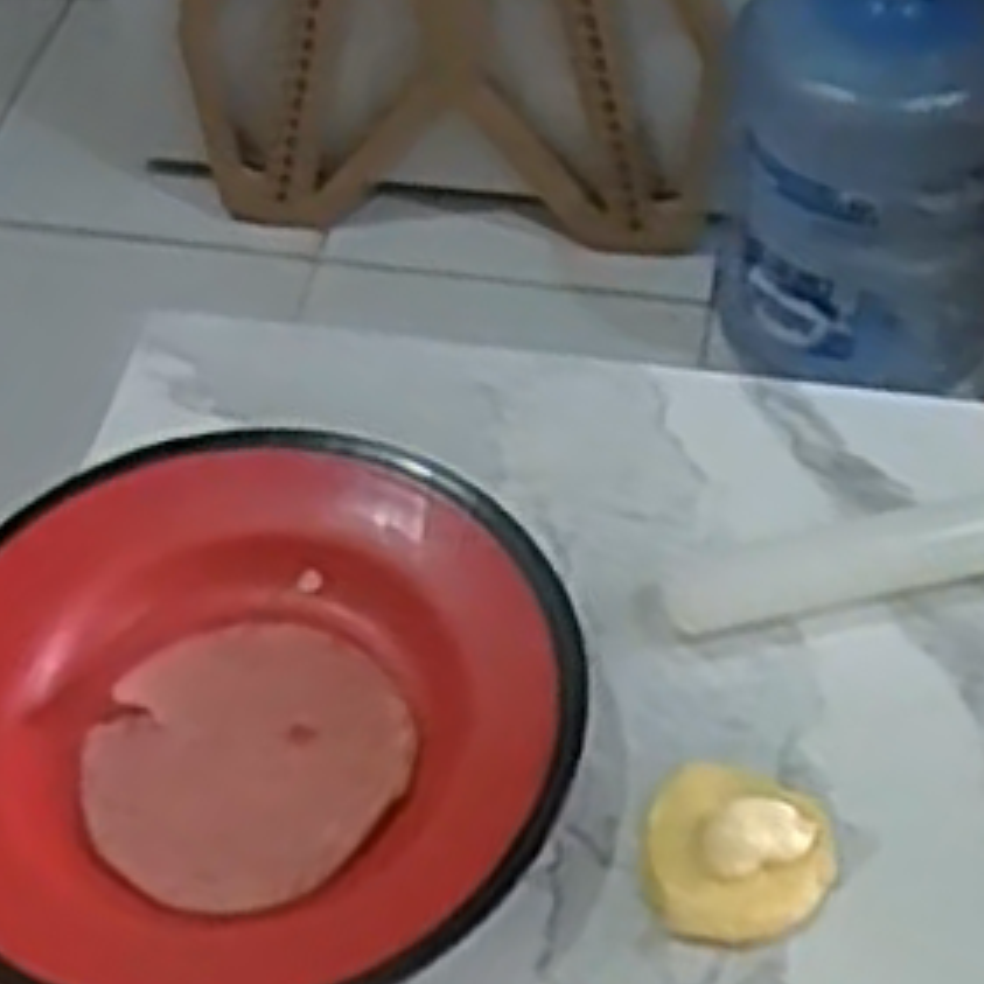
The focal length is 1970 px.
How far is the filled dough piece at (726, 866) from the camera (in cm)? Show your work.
Edges: (640, 855), (837, 855)
True size ≈ 5.9 cm
Apparent size = 837 - 640 = 197 px
Depth = focal length · true size / apparent size = 1970 · 5.9 / 197 = 59.0 cm
